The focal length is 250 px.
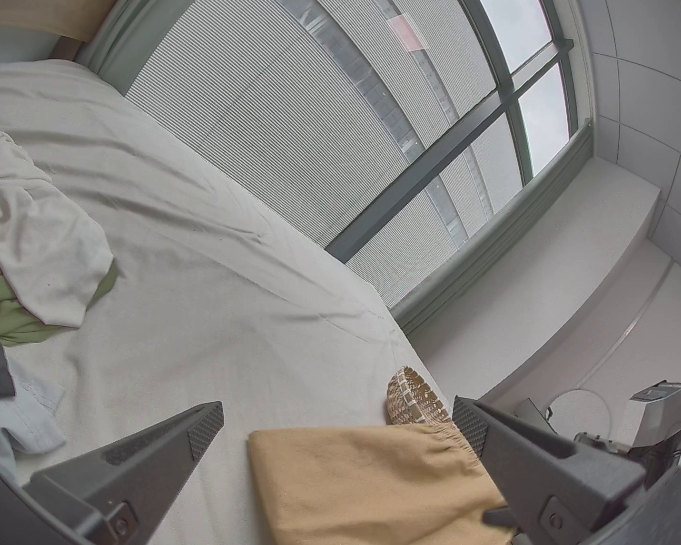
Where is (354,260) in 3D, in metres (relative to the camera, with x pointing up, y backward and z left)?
(0.077, -1.538, -0.087)

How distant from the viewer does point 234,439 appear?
0.738 feet

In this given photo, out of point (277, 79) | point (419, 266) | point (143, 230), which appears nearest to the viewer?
point (143, 230)

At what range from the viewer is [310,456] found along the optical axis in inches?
8.47

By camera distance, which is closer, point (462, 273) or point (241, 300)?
point (241, 300)

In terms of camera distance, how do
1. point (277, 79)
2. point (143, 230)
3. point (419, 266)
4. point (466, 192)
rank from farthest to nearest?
point (419, 266) > point (466, 192) > point (277, 79) > point (143, 230)

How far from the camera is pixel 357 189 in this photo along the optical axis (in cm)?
138.7

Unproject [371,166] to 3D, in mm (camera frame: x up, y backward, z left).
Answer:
(599, -1331, -179)

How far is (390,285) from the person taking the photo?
70.04 inches

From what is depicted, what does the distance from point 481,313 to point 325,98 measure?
1.866m

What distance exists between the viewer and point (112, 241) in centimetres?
26.3

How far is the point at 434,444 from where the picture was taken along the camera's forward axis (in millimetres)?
227

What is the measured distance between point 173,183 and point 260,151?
64.4 centimetres

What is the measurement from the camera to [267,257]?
63.7cm

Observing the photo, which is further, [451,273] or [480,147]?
[451,273]

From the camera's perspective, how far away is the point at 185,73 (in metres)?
0.727

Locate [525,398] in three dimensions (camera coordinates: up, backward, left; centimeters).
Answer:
(-113.0, -177.2, -169.7)

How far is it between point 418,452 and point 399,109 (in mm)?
1462

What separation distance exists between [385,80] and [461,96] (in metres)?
0.550

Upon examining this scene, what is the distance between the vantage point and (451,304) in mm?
2003

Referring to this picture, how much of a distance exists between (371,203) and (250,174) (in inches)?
28.48

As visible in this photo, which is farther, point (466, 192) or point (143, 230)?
point (466, 192)

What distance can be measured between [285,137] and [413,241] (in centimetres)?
101.9
